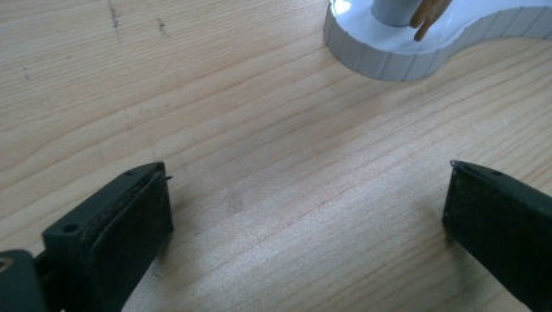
| depth at pixel <527, 180> | 4.0 in |
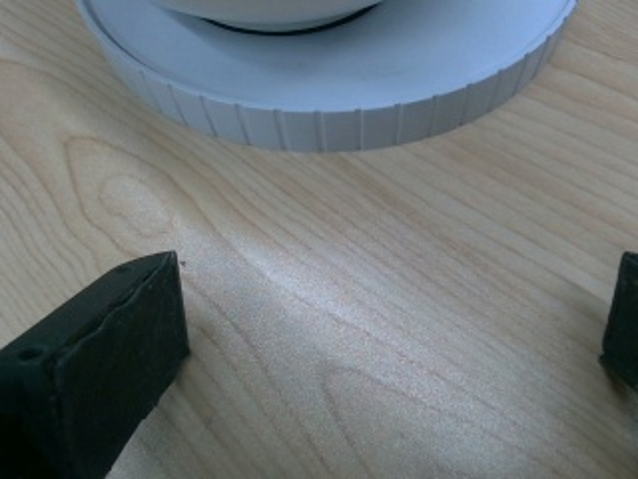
| depth at pixel <343, 370> | 3.7 in |
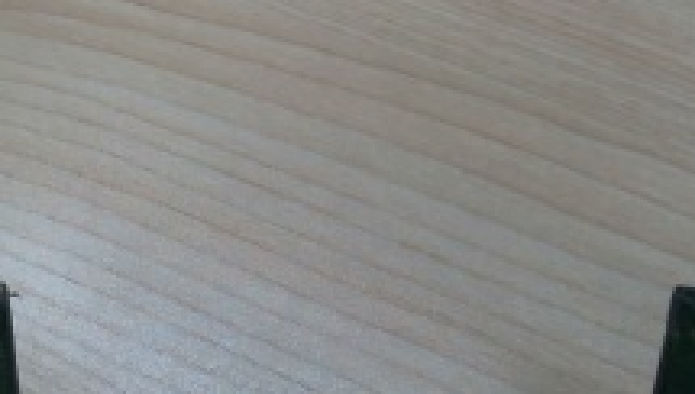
| depth at pixel <331, 240> | 5.1 in |
